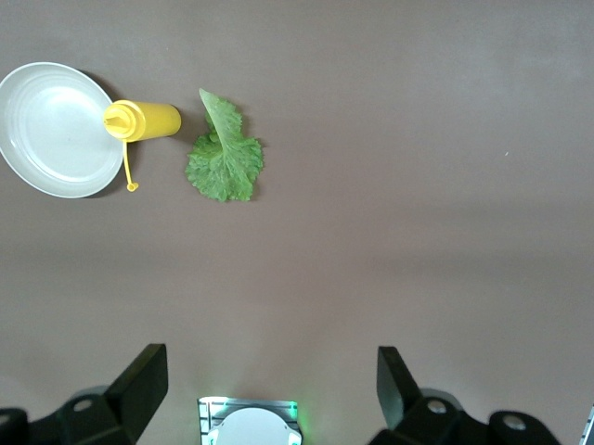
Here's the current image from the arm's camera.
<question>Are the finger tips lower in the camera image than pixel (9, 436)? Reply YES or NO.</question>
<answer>NO</answer>
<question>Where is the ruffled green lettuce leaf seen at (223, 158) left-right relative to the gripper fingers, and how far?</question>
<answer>10.1 cm to the left</answer>
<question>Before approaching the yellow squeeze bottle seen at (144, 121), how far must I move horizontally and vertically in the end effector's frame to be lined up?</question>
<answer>16.9 cm to the left; 14.9 cm up</answer>
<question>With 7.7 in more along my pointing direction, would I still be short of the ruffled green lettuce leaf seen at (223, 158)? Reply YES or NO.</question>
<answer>YES</answer>
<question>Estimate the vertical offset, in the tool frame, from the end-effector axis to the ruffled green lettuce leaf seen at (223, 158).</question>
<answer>11.5 cm up</answer>
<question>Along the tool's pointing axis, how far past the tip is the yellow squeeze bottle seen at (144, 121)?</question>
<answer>27.7 cm</answer>
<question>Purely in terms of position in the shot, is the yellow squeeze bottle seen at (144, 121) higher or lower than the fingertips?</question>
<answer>higher</answer>
